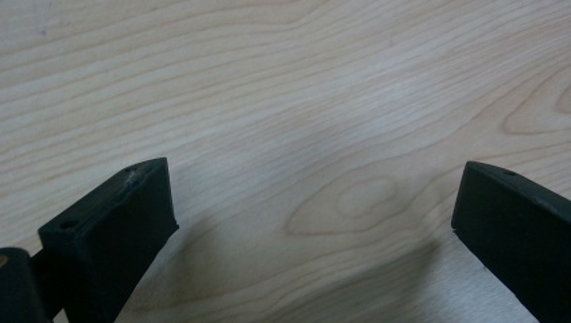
(1) Looking at this photo, what's the depth of the surface at (x=449, y=108)? Use inches.
Solution: ~4.9 inches
(2) How far does the surface at (x=261, y=228) lie from the point of view of this shot? Use inches.
Solution: ~4.1 inches
(3) How much distance separates the camera from the surface at (x=554, y=187)? Use inches.
Solution: ~4.3 inches
(4) How far are the surface at (x=554, y=187) and the surface at (x=127, y=28) from each other? Use inches.
Solution: ~7.9 inches
(5) Need to know if the surface at (x=127, y=28) is further from the camera than the surface at (x=338, y=160).
Solution: Yes
